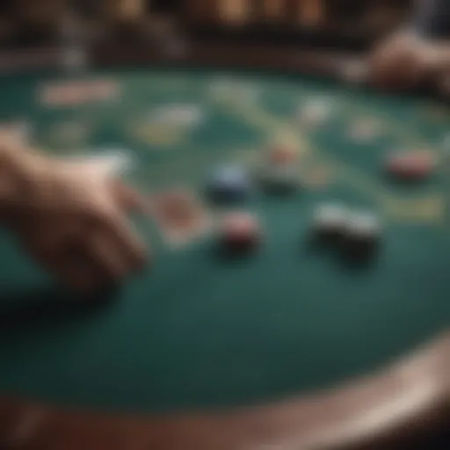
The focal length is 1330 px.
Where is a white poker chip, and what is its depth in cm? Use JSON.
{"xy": [330, 216], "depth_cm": 119.5}
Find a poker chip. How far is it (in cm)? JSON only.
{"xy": [410, 165], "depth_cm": 131.9}
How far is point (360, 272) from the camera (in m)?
1.125
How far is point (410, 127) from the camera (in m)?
1.479
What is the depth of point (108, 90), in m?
1.669
